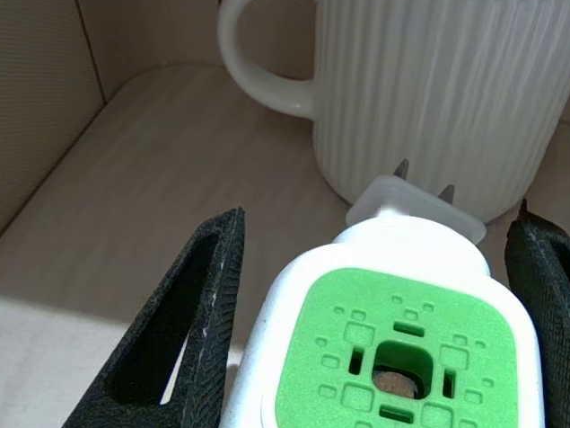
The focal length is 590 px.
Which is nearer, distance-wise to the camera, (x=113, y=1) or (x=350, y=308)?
(x=350, y=308)

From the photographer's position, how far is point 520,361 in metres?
0.082

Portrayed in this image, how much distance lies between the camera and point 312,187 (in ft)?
0.791

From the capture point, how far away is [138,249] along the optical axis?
0.722 ft

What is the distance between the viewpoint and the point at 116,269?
21.4 centimetres

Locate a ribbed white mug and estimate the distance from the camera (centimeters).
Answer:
(457,65), 17.7 centimeters

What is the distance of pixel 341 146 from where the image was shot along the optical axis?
0.717ft

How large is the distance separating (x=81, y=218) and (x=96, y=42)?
86 mm

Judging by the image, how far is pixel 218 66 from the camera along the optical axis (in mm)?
295

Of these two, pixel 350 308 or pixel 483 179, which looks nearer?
pixel 350 308

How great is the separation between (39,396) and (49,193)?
8.9cm

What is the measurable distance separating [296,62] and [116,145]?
8.7cm

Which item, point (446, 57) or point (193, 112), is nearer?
point (446, 57)

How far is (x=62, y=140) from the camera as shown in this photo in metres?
0.253

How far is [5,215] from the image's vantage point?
0.737ft

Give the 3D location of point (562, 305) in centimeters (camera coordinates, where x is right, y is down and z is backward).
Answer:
(4.4, 1.4, -8.7)

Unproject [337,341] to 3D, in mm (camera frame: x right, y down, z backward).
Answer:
(8, 18, -82)
